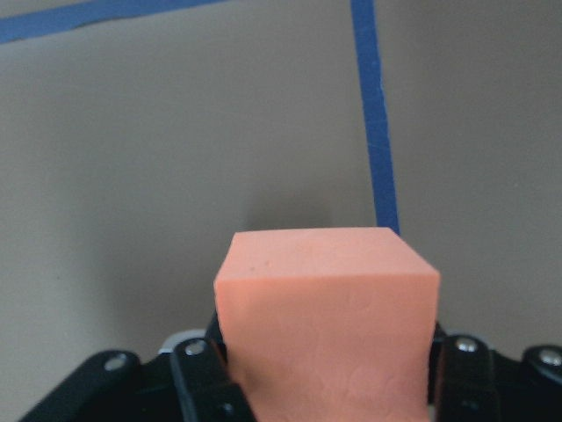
Is the separation between the spot at pixel (234,401) and the camera under 0.1 m?
Answer: yes
Can you tell how far the orange block at (327,308) is from the camera (meters)? Just the number.
Answer: 0.120
Which is nearest the camera out of the spot at pixel (82,396) and the spot at pixel (193,334)?
Answer: spot at pixel (82,396)
How far are the spot at pixel (82,396) and the orange block at (327,308) from each other (meters)? Just the number.
Answer: 0.065
i need the depth for the spot at pixel (544,135)
(Unit: meters) Just the number.
Answer: 0.185
Checking: how far is the spot at pixel (50,279) from my camera right now (meters)? Just the number.
Answer: 0.200
What's the camera's distance to the spot at pixel (110,355) (meters)? Just the number.
Answer: 0.107
How far away does the spot at pixel (226,205) sit from the point where this was shot (meters)? Just the number.
Answer: 0.193
